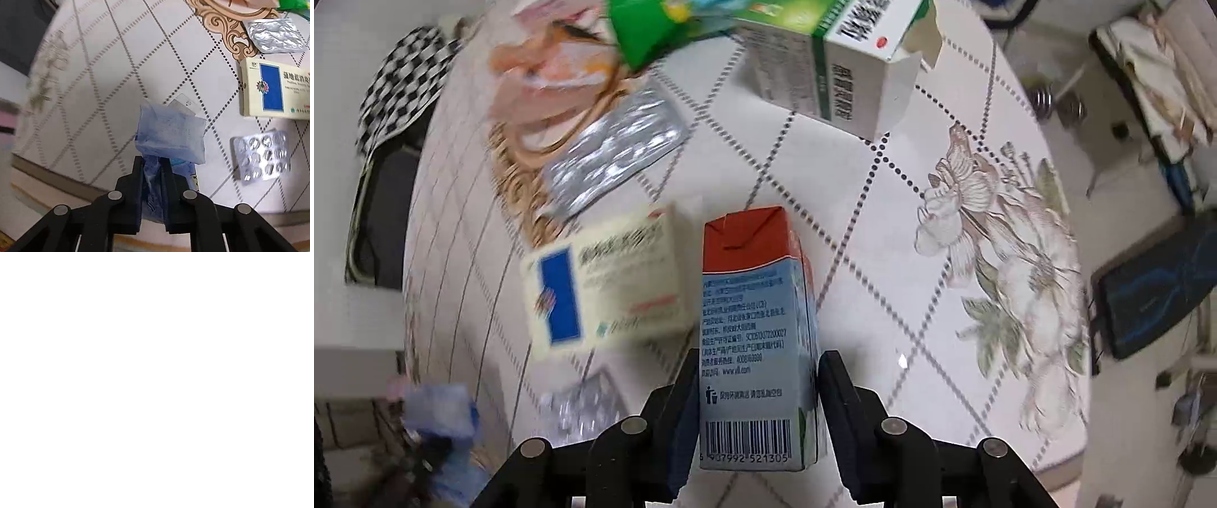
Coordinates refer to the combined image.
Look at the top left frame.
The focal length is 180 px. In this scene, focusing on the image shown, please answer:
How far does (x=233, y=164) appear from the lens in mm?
165

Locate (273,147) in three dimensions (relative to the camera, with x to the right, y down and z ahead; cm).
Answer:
(12.9, 2.6, 15.9)

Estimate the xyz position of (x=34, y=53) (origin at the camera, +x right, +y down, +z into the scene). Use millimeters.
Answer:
(-650, -378, 726)

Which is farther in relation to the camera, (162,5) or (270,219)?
(162,5)

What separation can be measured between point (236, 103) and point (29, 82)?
28.7cm

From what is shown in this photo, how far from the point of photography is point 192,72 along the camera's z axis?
0.600ft

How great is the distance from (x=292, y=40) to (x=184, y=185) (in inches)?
9.46

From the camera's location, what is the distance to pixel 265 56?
0.565ft

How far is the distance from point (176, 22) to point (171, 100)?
0.105m

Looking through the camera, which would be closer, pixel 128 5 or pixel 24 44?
pixel 128 5

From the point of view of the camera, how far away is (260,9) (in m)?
0.179

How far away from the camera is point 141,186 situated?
0.087 meters

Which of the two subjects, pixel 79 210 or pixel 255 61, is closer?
pixel 79 210

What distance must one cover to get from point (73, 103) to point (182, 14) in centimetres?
18.0

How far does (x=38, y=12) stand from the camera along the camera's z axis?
604mm

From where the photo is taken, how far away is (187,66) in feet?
0.606

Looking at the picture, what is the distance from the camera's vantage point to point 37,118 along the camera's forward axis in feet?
0.674
